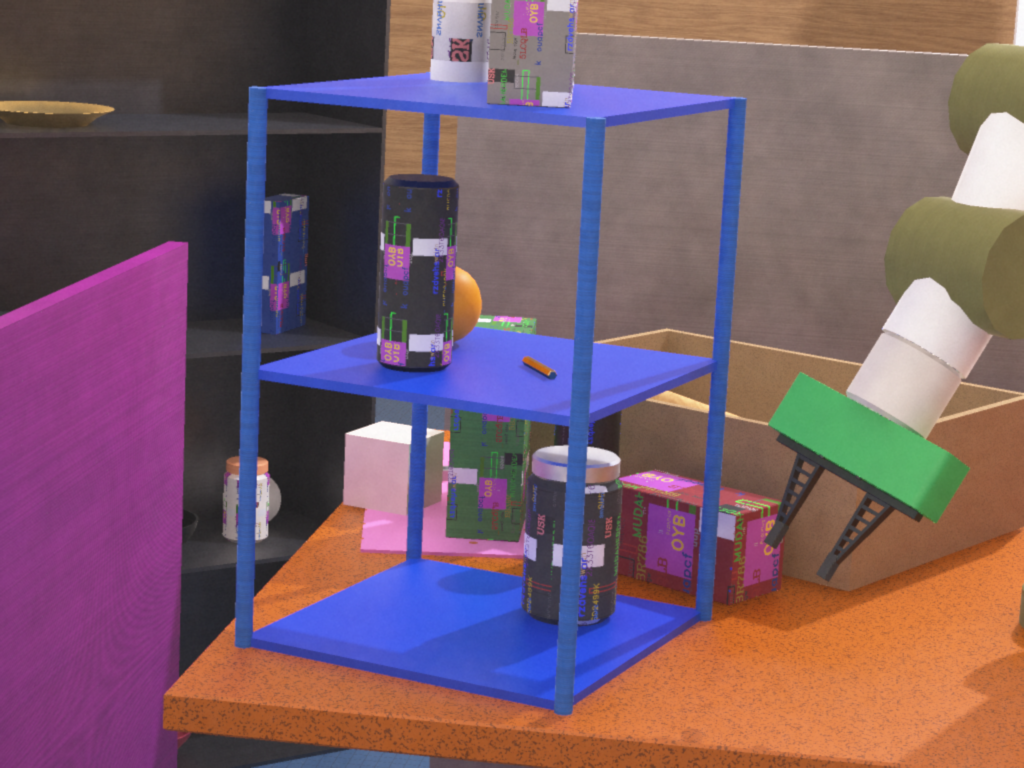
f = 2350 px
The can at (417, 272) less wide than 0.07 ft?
No.
